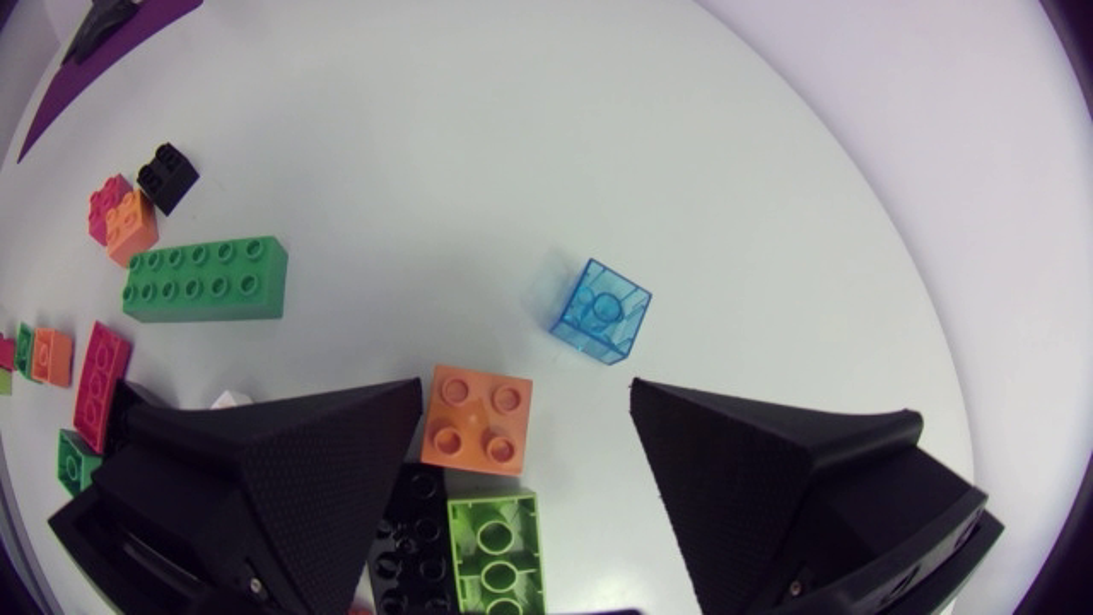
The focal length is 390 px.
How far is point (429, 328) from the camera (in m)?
0.158
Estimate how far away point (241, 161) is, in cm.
16.7
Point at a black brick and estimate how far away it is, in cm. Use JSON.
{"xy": [410, 535], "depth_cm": 10.9}
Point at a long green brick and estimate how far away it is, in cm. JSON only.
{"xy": [205, 279], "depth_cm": 12.4}
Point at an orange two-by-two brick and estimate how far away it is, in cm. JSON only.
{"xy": [477, 419], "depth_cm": 11.2}
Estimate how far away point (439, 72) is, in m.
0.215
